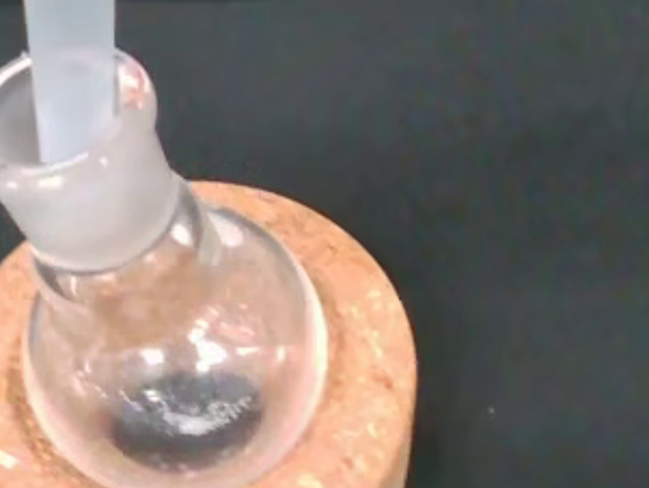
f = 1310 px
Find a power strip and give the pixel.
I don't see the power strip anywhere in the frame.
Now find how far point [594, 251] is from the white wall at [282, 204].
I can't spot any white wall.
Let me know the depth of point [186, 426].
Approx. 8 inches.
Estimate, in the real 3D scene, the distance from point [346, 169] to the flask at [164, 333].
Approx. 4 inches.
